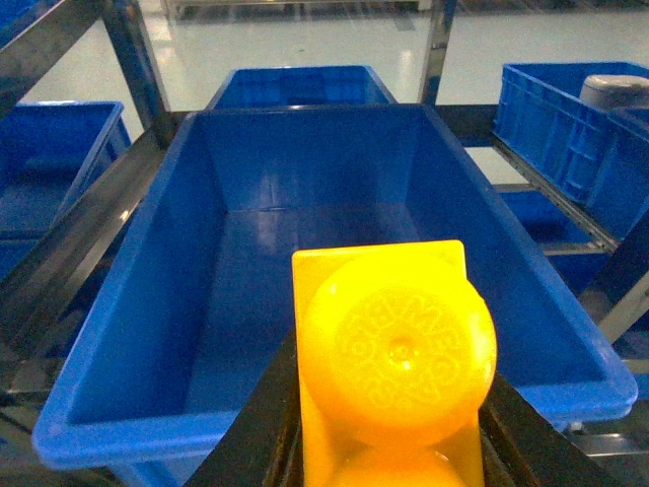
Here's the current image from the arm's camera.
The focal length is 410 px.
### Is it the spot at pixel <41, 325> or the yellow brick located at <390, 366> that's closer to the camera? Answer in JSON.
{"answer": "yellow brick located at <390, 366>"}

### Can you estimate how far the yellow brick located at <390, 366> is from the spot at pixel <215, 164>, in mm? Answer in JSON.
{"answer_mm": 623}

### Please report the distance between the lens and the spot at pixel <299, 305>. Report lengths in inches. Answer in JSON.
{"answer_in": 2.9}

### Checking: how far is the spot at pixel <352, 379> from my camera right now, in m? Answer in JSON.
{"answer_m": 0.063}

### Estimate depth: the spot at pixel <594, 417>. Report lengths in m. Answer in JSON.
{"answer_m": 0.241}

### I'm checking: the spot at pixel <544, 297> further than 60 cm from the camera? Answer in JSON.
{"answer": false}

